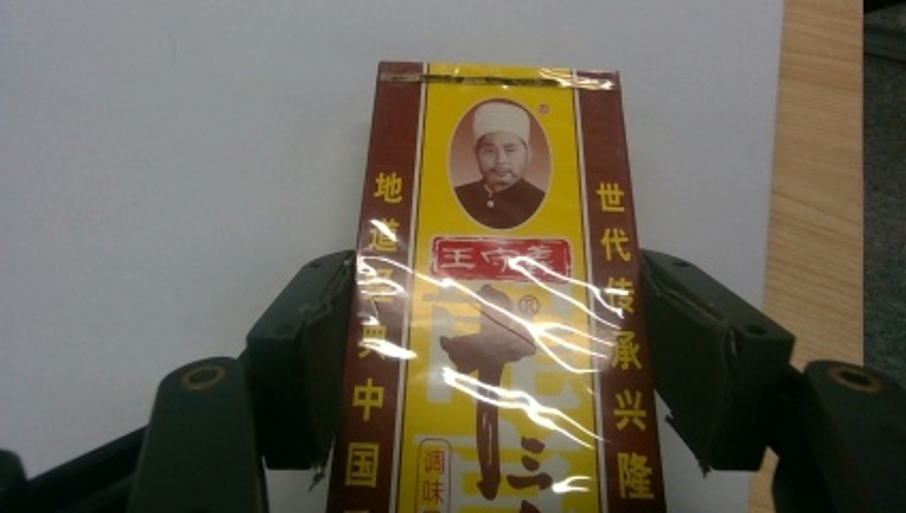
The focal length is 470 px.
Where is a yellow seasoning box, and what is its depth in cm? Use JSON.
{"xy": [501, 420], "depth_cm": 8.0}
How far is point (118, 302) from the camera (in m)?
0.124
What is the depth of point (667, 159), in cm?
14.4
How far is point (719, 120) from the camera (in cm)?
14.9
